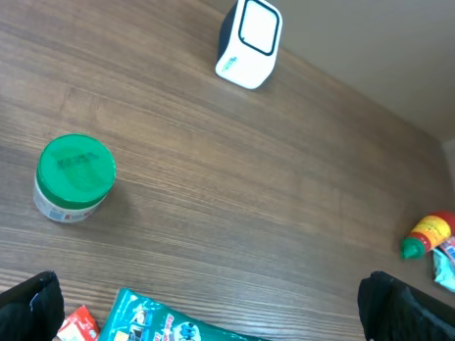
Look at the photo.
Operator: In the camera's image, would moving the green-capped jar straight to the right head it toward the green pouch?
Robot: yes
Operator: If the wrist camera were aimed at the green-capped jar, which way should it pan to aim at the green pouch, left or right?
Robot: right
